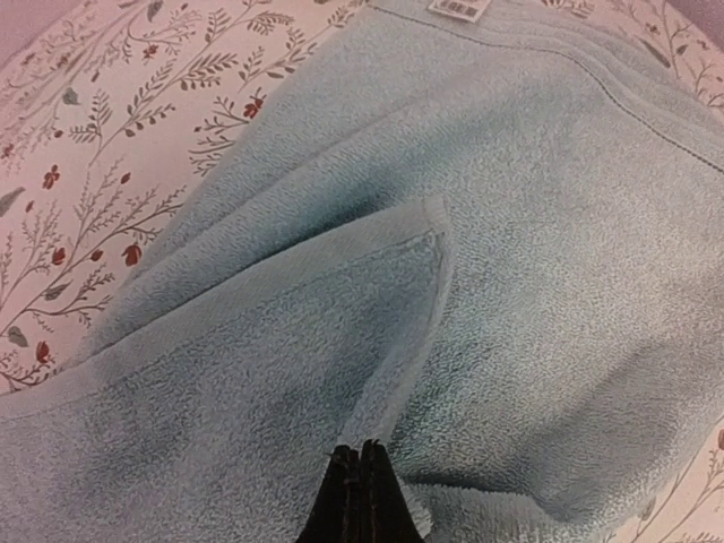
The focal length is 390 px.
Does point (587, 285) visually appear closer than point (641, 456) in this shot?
No

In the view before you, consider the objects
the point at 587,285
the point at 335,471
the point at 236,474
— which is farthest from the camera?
the point at 587,285

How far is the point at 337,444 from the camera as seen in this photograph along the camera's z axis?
0.407 ft

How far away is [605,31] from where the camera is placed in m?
0.193

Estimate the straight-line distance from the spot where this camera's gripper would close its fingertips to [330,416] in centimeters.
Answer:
3.7

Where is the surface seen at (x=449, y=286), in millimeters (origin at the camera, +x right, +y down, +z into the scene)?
(35, 8, 146)

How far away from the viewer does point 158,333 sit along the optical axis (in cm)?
14.1

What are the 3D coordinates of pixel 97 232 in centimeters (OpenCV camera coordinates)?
(-13.7, -1.8, 17.1)

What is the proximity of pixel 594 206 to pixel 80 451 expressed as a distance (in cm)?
26.0

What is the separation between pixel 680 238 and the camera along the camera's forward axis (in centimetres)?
14.6

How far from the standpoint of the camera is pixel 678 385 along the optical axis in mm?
110

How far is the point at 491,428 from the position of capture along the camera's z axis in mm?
129

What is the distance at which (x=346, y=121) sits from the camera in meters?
0.178

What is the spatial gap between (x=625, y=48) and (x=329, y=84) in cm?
18.8

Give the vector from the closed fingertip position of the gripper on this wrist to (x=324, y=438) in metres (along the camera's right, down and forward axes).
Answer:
(-0.012, 0.008, 0.032)

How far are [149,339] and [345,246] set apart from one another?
0.089 meters

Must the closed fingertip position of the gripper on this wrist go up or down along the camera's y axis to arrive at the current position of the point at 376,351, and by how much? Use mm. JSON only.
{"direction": "up", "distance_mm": 21}

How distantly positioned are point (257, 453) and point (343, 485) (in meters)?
0.064

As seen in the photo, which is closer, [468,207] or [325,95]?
[468,207]

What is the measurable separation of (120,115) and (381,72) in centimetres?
15.9

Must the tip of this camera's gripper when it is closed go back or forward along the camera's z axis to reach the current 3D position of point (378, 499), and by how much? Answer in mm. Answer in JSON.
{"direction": "back", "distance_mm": 27}

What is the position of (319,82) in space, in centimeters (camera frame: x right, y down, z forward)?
(-2.0, -9.7, 18.6)

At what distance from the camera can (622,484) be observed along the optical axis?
0.090 m

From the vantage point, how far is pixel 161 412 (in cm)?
13.4

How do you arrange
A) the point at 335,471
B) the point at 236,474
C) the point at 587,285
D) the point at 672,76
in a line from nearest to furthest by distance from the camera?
the point at 335,471 → the point at 236,474 → the point at 587,285 → the point at 672,76

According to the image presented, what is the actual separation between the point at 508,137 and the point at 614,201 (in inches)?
2.42

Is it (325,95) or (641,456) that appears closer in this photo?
(641,456)
